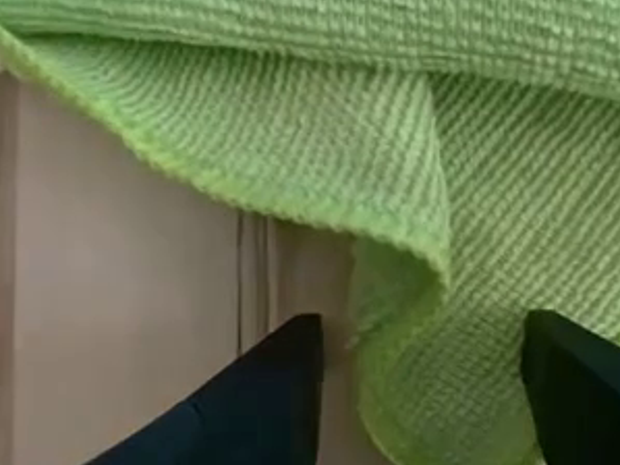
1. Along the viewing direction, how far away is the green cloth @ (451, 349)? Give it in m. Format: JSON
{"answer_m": 0.099}
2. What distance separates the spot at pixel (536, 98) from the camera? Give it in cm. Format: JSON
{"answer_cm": 9.8}
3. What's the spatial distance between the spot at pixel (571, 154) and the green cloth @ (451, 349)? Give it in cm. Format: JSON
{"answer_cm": 3.4}
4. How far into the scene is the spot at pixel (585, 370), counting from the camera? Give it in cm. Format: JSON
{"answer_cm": 8.0}
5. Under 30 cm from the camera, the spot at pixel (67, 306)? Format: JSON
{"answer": true}
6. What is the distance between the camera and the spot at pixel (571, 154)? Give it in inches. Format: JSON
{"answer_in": 3.9}
